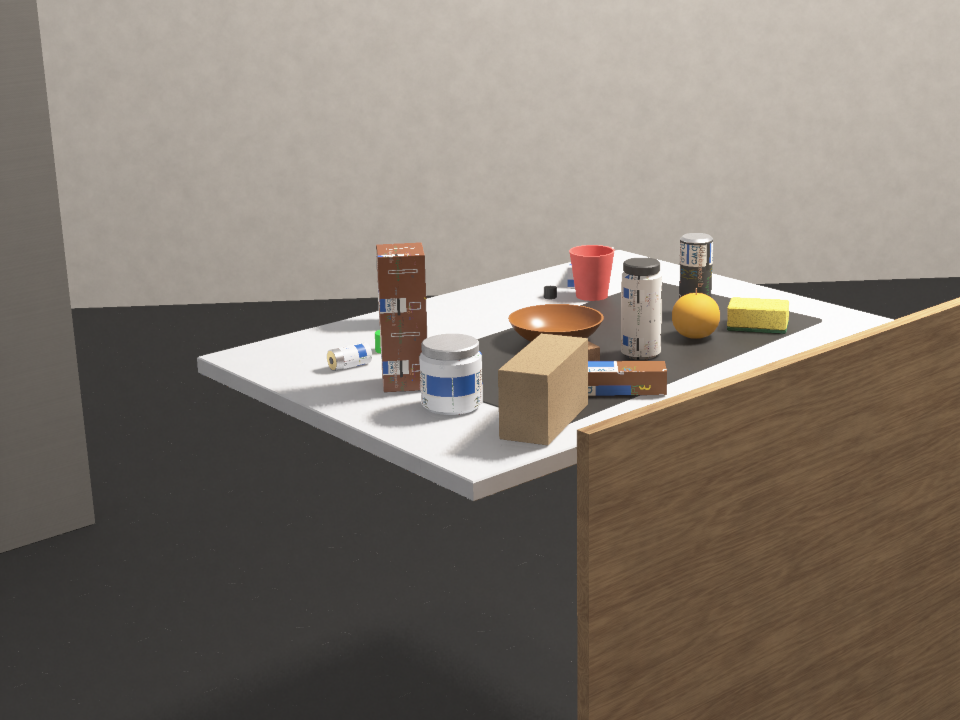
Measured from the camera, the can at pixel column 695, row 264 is 2.50 m away.
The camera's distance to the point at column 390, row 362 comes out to 2.22 m.
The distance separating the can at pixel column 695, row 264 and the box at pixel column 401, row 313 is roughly 0.56 m.
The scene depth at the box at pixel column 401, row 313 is 2.20 m.
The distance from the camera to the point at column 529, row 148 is 5.89 m.
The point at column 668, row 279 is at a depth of 2.77 m.
